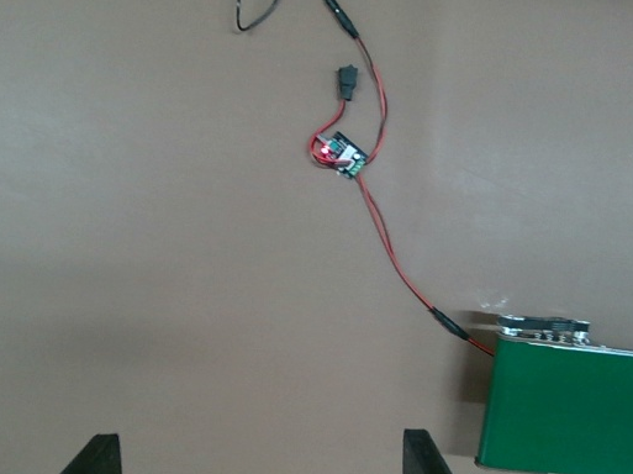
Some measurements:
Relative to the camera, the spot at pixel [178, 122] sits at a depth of 56.4 centimeters.
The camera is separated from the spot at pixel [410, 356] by 59.9 centimeters.
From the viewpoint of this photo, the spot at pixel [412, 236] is 59.2 centimeters away.
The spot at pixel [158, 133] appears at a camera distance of 56.3 centimeters.
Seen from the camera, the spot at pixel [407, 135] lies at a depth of 58.6 centimeters.
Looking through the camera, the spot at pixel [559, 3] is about 59.2 centimeters away.
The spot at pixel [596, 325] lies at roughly 61.6 centimeters from the camera.
